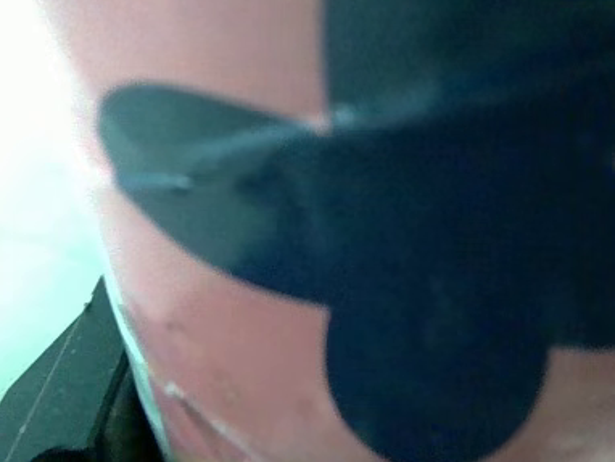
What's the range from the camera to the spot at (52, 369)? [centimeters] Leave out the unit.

6.9

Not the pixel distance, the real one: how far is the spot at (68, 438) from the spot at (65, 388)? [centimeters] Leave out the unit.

0.6

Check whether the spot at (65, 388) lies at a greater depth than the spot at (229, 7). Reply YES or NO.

YES

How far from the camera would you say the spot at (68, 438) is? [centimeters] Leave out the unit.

6.3

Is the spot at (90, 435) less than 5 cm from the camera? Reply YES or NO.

NO

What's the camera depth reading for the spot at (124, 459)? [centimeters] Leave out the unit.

6.7

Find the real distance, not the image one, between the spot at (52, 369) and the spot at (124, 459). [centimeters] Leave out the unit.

1.2

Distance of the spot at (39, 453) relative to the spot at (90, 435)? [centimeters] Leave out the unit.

0.5

